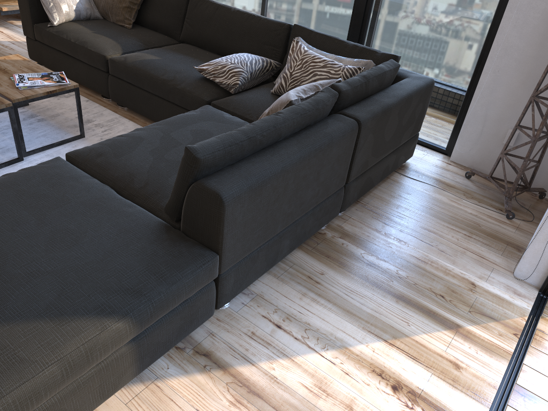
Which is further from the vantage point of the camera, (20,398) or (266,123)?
(266,123)

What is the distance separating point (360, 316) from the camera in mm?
2020

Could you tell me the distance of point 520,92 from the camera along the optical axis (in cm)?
291

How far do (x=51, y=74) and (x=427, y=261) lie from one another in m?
2.41

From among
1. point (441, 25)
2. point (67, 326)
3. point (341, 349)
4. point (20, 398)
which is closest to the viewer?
point (20, 398)

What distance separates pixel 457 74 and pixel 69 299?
2803 mm

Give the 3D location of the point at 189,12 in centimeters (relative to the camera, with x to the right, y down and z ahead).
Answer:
(-65, -153, 361)

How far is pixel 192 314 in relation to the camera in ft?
5.69

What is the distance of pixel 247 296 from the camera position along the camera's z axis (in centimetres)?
204

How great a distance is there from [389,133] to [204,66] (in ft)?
4.09

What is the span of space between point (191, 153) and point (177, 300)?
0.50m

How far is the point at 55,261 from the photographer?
1541 millimetres

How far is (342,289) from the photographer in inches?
84.2

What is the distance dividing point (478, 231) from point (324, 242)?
0.93m

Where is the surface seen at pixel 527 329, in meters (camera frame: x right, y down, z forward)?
(1.13, 0.52, 2.11)

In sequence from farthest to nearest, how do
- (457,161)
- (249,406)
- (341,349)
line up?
(457,161)
(341,349)
(249,406)

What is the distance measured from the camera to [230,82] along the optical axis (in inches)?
115

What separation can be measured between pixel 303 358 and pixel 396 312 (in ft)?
1.66

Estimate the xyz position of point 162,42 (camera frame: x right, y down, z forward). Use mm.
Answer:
(-862, -1326, 3683)

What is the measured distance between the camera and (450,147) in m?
3.37

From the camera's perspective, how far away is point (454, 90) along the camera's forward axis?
3.23m

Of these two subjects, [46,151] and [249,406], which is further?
[46,151]

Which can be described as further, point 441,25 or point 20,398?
point 441,25
